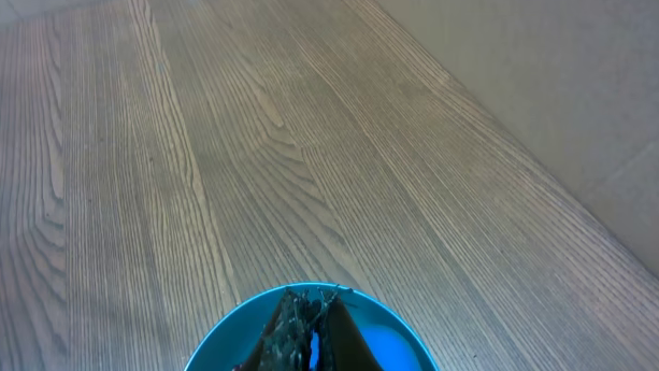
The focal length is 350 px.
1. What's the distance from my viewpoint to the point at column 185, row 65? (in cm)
54
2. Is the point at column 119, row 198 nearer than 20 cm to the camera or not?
no
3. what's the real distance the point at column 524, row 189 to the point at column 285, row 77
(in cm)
35
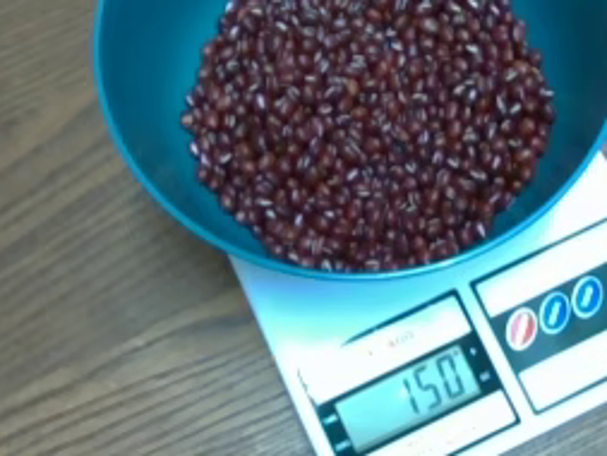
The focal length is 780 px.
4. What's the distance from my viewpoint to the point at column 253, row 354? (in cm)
32
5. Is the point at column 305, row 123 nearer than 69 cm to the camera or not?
yes
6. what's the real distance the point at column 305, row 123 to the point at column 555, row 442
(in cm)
16
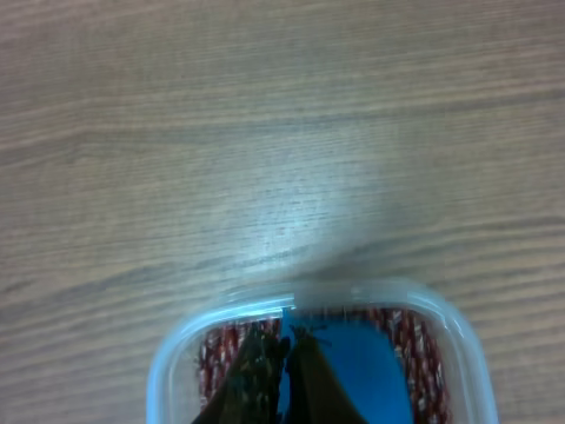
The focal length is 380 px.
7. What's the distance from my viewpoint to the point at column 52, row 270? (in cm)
27
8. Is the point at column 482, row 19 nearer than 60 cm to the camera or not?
yes
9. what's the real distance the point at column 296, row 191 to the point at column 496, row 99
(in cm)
15
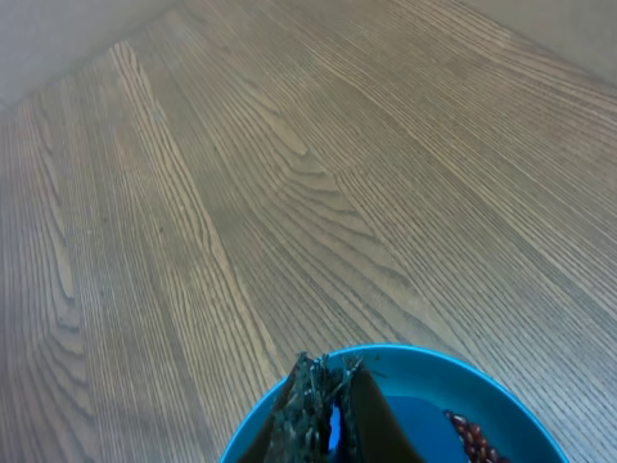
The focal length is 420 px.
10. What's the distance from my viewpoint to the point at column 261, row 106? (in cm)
50
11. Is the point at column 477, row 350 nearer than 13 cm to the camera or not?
no
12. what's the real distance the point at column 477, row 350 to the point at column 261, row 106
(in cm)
36
